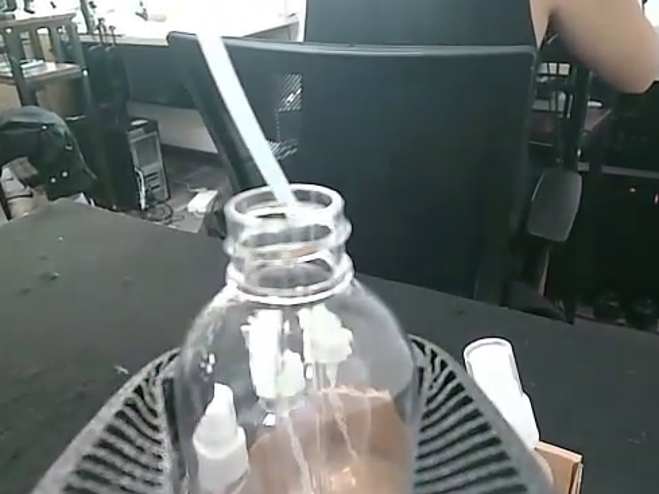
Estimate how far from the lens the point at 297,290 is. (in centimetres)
10.9 cm

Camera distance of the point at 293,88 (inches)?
27.9 in

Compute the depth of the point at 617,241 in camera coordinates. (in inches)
66.4 in

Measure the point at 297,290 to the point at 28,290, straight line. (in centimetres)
51.1 cm

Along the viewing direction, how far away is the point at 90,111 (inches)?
87.2 in

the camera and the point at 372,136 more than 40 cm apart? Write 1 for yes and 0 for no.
1

